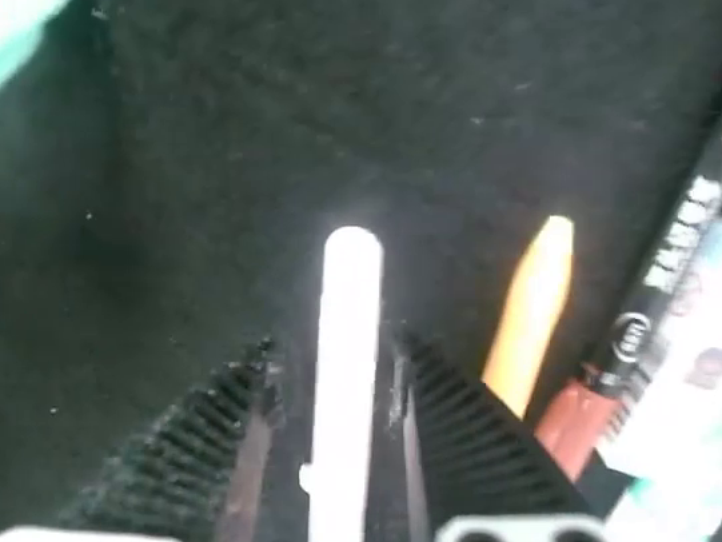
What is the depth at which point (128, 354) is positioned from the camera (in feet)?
0.489

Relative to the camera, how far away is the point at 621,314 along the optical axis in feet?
0.452

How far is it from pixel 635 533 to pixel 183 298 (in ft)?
0.412

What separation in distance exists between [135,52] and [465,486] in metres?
0.104

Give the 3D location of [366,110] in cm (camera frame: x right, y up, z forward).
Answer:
(0.1, 3.4, 12.8)

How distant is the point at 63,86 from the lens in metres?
0.127

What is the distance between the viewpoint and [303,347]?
144 millimetres

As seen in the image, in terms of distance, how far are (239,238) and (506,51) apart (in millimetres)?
70

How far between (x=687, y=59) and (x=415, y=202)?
6.2cm

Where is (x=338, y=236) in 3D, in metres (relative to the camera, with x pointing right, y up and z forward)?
(-0.005, 0.008, 0.136)

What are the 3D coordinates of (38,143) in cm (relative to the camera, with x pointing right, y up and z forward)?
(-7.0, 2.8, 13.1)

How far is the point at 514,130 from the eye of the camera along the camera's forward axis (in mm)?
130

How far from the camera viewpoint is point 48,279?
0.467ft

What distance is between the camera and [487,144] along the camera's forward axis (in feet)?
0.428

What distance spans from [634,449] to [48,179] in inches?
5.80

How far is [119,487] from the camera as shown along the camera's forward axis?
8.9 centimetres

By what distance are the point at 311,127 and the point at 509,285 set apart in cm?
5.7

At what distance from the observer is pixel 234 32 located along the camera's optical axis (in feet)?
0.404
